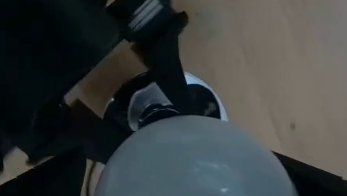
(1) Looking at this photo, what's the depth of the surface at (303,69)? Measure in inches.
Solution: Roughly 8.5 inches.
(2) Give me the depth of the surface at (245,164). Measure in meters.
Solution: Roughly 0.070 meters.
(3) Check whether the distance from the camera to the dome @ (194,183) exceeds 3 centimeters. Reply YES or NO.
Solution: YES.
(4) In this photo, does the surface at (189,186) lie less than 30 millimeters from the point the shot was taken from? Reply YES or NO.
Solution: NO.
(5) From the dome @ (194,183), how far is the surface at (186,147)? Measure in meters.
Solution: Roughly 0.010 meters.
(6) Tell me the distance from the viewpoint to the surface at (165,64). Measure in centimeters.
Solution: Roughly 12.9 centimeters.
